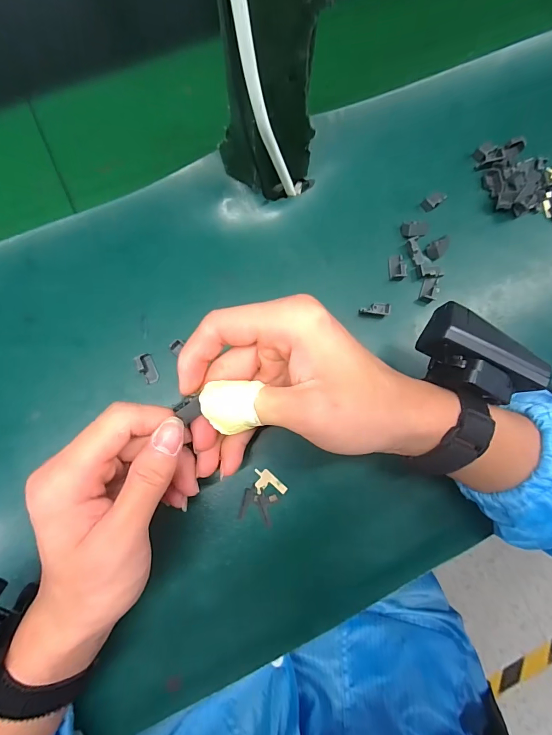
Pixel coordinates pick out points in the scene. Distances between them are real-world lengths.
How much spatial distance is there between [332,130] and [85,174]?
214mm

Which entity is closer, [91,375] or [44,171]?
[91,375]

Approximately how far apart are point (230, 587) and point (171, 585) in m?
0.041

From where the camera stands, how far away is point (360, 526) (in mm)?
269

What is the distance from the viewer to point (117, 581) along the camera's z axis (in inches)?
6.79

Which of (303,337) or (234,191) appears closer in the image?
(303,337)

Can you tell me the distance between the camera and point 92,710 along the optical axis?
0.241 meters

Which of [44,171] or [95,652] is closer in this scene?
[95,652]

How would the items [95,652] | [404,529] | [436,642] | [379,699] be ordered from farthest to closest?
[436,642] → [379,699] → [404,529] → [95,652]

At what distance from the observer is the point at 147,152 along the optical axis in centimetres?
32.8

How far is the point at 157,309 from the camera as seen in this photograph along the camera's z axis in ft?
0.945

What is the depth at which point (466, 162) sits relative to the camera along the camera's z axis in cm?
31.8

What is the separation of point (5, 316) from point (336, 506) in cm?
28.3

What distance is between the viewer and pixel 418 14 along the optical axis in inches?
14.00

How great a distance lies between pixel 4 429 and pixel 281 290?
0.757ft

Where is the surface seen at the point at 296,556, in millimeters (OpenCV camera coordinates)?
(15, 136, 262)

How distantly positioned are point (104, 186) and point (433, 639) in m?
0.563

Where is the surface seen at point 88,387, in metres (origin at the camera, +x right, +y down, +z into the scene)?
(-0.140, 0.015, 0.273)

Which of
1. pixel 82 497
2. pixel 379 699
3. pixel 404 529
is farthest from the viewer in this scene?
pixel 379 699

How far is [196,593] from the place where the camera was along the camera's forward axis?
0.839ft

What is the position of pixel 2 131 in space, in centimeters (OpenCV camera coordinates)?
(-23.0, -19.9, 30.8)

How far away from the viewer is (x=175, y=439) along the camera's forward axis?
0.635 feet

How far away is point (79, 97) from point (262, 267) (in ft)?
0.729
